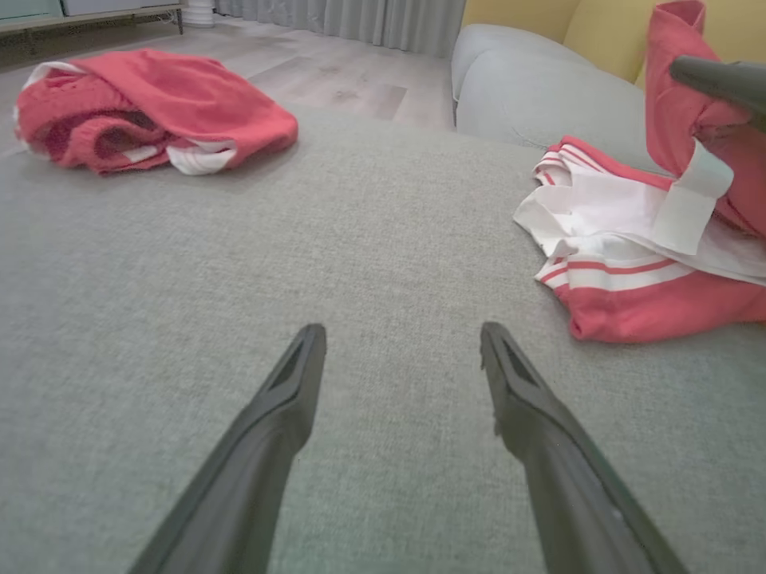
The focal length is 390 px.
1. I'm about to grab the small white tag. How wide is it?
Maybe 2.3 centimeters.
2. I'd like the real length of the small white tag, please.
Around 4.8 centimeters long.
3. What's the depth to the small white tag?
Somewhere near 19.5 centimeters.
